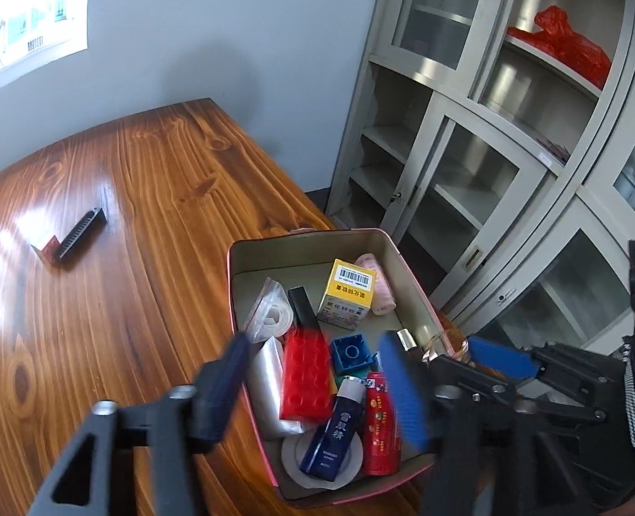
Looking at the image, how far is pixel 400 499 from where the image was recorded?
180mm

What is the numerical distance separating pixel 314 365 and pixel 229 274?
0.354 feet

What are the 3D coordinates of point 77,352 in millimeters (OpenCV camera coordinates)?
(-252, 97, 204)

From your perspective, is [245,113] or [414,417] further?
[245,113]

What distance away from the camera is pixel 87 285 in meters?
0.26

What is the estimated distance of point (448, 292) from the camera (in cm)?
98.2

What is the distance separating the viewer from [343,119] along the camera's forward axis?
3.616ft

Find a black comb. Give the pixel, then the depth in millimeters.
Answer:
[81, 234], 278 millimeters

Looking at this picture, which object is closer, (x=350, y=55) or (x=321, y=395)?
(x=321, y=395)

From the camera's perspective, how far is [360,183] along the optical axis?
1.30m

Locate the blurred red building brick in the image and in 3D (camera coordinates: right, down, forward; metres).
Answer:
(306, 378), at (-0.007, 0.082, 0.179)

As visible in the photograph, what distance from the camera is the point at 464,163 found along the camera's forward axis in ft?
3.60

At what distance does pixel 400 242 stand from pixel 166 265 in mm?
1080

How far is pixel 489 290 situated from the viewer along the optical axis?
0.81 m

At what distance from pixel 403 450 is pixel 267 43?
1000 millimetres

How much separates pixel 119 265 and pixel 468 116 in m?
0.90

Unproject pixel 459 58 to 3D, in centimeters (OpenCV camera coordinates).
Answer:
(43.1, -60.7, 61.6)

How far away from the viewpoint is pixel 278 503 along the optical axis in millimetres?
167

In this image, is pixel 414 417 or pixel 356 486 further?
pixel 356 486

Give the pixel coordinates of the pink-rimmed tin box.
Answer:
(244, 307)

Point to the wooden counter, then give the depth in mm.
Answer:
(88,325), 225 mm
